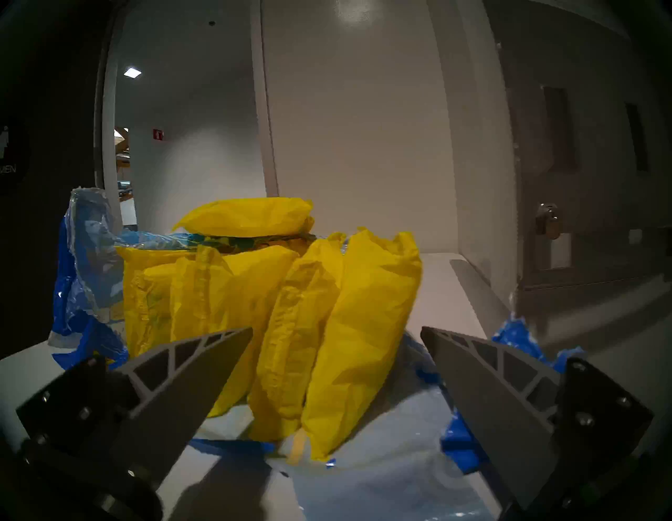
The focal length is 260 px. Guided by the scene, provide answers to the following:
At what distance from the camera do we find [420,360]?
0.129m

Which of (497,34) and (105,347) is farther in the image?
(497,34)

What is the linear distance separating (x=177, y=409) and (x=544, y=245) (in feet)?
0.994

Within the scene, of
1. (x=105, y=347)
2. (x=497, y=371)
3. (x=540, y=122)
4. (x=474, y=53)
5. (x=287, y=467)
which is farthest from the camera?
(x=474, y=53)

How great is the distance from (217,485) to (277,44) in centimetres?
84.5

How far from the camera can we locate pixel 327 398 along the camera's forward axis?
8.8 centimetres

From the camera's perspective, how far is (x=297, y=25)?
573 mm

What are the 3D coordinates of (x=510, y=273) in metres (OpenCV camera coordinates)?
(0.187, 0.013, 0.255)

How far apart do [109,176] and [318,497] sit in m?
1.473

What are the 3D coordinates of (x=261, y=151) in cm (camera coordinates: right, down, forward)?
(-19.6, -29.4, 66.2)

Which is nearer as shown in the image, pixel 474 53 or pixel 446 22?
pixel 474 53

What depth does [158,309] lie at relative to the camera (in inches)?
5.58

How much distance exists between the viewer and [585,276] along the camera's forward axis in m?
0.223

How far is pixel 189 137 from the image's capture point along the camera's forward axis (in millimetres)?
2482

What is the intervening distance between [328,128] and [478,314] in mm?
561

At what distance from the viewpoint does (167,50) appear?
172.6 centimetres

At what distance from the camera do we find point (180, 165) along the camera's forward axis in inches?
101.68

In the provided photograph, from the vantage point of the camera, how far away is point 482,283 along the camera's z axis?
306 mm

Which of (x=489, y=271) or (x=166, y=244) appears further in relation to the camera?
(x=489, y=271)

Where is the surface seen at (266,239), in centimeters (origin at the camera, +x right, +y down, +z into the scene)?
(-5.3, -1.7, 19.8)

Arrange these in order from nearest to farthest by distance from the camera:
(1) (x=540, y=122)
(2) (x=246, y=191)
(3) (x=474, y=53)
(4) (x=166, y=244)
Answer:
(4) (x=166, y=244) < (1) (x=540, y=122) < (3) (x=474, y=53) < (2) (x=246, y=191)

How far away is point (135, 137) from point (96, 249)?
12.163 feet

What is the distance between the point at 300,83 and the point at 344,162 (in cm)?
23.8
